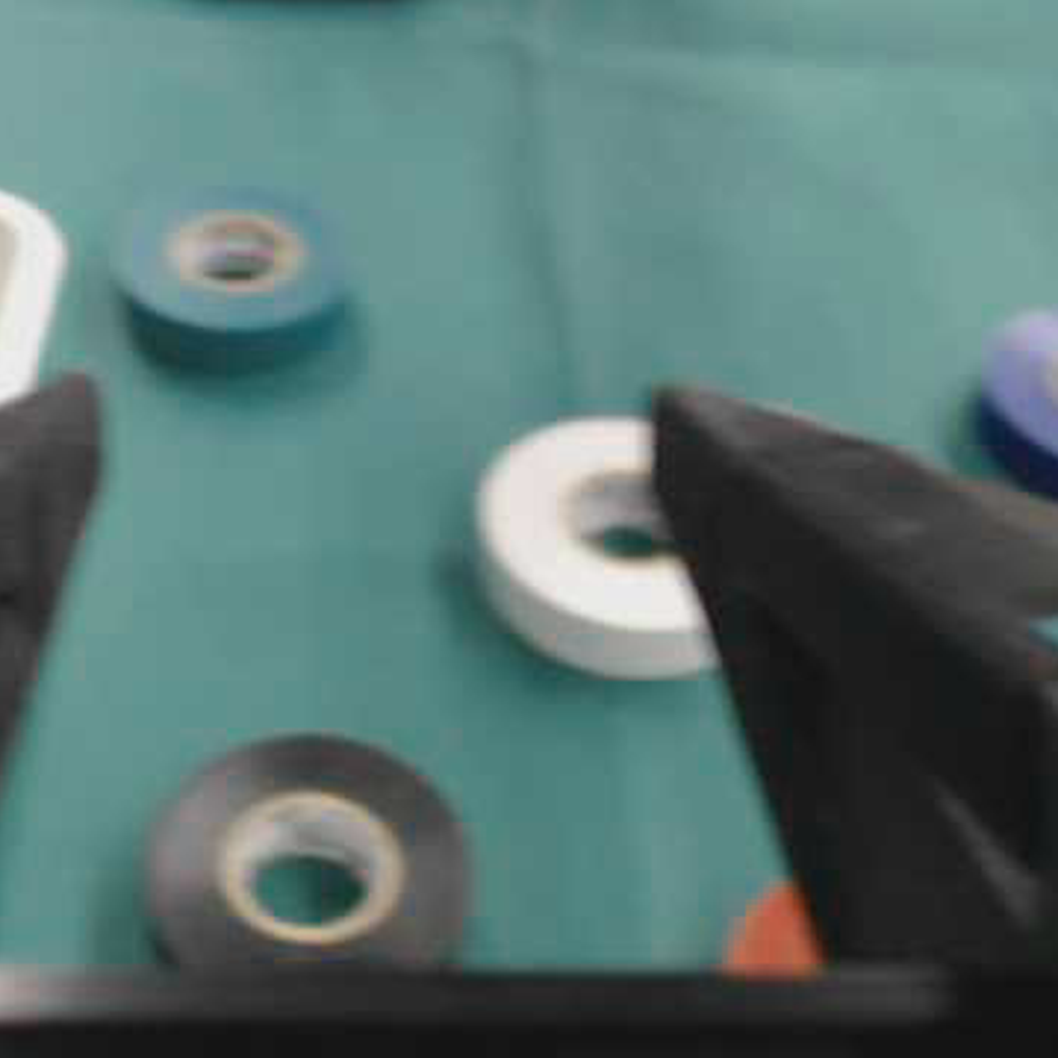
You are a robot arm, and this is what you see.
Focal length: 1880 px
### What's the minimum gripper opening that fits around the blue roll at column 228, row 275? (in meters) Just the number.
0.067

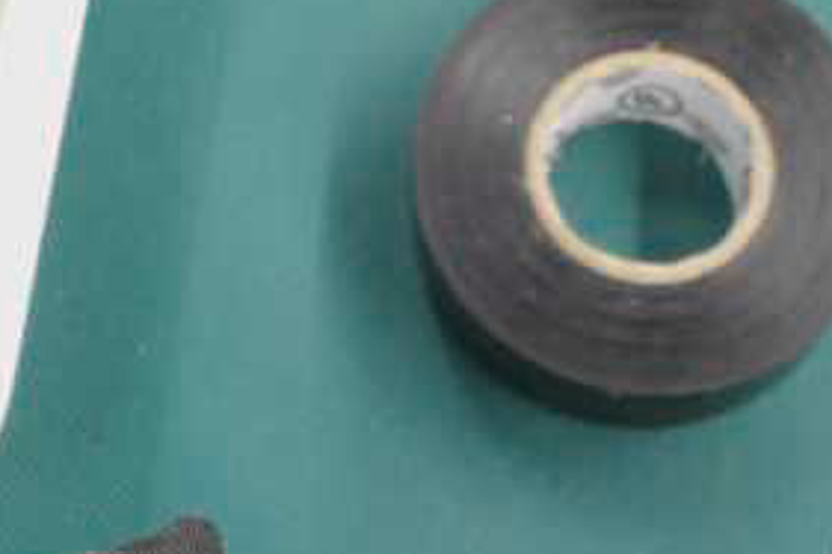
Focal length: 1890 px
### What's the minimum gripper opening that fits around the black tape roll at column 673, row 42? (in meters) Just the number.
0.069

